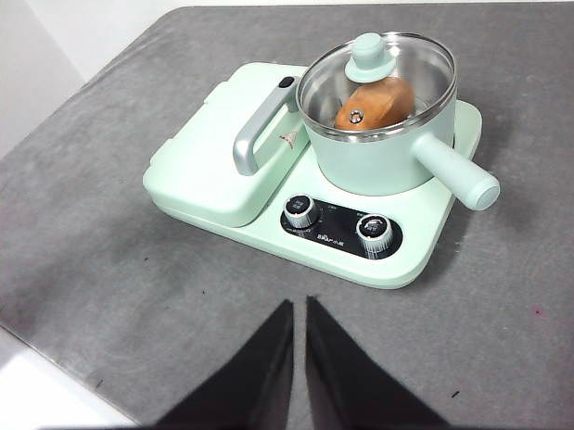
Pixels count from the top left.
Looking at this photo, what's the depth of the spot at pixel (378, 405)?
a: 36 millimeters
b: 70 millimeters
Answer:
b
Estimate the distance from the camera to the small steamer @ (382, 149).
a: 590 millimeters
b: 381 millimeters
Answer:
b
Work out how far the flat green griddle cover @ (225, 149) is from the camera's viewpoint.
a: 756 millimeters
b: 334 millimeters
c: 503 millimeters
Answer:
c
